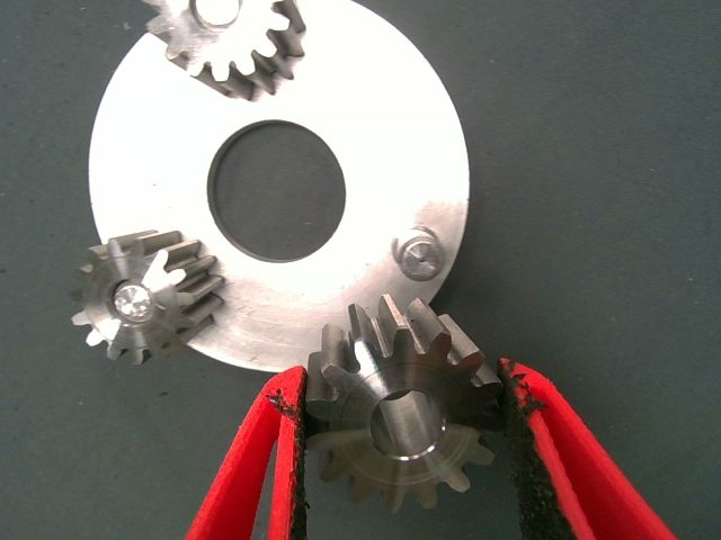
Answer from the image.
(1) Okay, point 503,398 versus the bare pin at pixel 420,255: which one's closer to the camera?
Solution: point 503,398
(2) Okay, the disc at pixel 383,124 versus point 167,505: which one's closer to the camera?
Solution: the disc at pixel 383,124
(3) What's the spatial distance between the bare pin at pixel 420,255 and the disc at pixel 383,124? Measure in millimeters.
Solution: 49 mm
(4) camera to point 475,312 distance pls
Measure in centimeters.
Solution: 17.2 cm
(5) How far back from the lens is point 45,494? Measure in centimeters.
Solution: 19.0 cm
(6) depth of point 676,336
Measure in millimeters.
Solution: 176 mm
